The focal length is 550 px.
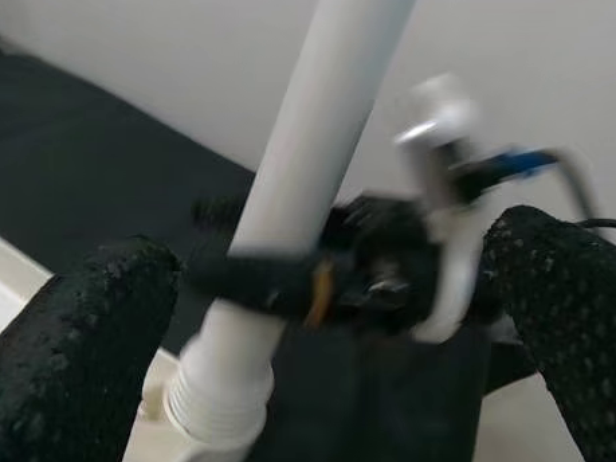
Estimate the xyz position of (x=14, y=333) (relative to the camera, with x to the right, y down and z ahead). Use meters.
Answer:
(-0.035, 0.012, 0.066)

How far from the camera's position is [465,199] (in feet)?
0.717

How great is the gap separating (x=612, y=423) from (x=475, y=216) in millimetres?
162

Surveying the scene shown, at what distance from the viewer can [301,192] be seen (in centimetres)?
22.9

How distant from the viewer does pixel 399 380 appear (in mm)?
430

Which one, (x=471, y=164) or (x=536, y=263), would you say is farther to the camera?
(x=471, y=164)

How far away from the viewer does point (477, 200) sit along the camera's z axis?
220 millimetres

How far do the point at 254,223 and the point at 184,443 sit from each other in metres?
0.141

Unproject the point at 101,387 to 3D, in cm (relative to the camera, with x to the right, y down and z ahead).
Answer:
(-2.6, 2.0, 7.0)

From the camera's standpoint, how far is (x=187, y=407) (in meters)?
0.310

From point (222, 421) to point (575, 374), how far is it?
254mm

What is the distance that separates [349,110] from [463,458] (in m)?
0.295

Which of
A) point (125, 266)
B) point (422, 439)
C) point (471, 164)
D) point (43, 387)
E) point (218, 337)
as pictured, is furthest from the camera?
point (422, 439)

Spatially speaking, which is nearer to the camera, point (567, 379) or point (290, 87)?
point (567, 379)

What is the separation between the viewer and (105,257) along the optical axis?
0.274 ft

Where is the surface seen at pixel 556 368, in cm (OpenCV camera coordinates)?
(3.7, 2.0, 8.2)

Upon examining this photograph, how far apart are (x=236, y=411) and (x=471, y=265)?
0.152 meters

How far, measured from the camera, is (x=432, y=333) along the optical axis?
25.0 cm

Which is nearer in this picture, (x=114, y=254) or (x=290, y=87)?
(x=114, y=254)

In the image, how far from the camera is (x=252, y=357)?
28.6 centimetres

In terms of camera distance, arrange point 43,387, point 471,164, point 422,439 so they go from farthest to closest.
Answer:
point 422,439 > point 471,164 > point 43,387

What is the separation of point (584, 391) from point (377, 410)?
344mm

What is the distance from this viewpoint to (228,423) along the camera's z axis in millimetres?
303
